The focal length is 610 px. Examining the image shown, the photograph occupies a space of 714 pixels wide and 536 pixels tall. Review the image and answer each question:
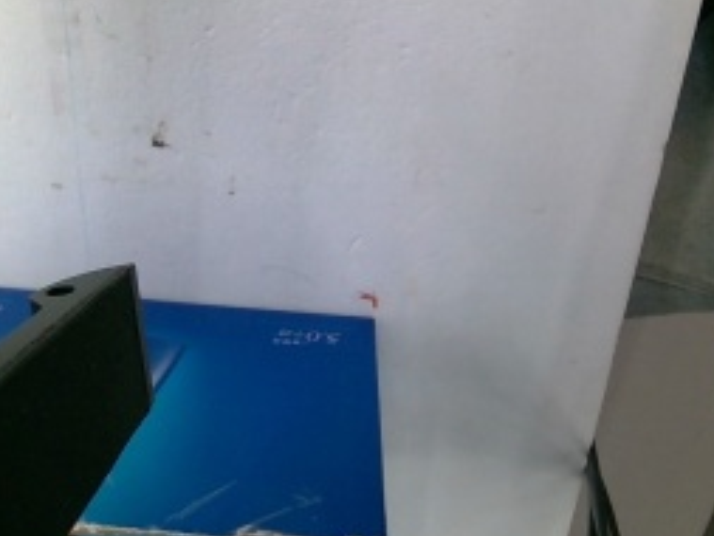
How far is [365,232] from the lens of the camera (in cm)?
32.5

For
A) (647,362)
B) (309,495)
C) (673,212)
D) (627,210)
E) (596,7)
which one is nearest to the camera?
(309,495)

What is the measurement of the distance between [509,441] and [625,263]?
5.07 inches

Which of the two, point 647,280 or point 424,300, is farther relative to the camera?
point 647,280

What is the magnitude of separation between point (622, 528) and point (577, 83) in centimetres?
118.8

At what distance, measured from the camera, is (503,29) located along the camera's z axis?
0.947ft

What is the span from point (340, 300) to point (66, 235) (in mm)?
147

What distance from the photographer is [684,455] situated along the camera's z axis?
45.13 inches

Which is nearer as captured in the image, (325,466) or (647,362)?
(325,466)

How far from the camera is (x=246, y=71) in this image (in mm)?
297

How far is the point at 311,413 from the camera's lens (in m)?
0.254

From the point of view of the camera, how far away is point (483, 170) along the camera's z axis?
31.3cm

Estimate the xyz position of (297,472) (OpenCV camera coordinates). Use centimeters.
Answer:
(-2.1, 7.3, 21.9)

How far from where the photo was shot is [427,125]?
30.5 centimetres

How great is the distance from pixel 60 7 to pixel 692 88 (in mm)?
395

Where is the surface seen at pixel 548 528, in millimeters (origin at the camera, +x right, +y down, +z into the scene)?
(128, 173, 398)

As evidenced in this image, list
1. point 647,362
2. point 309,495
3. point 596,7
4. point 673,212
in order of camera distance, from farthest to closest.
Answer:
point 647,362
point 673,212
point 596,7
point 309,495

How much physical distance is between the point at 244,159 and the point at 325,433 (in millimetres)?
146

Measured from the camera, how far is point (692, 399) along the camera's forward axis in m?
1.095

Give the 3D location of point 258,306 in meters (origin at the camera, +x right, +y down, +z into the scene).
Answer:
(-0.054, 0.021, 0.340)

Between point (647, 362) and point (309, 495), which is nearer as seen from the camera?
point (309, 495)

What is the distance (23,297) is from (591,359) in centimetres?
31.3

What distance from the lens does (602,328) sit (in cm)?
34.5
